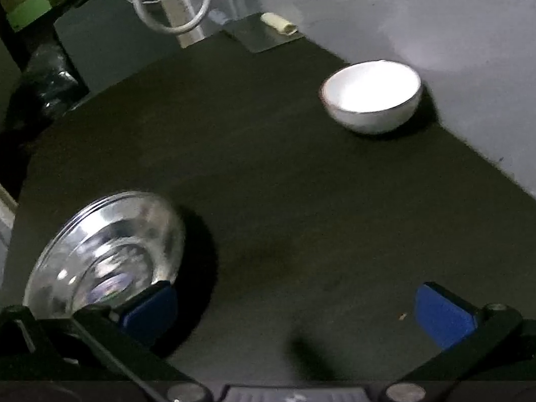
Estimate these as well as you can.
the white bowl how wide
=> 8.4 centimeters
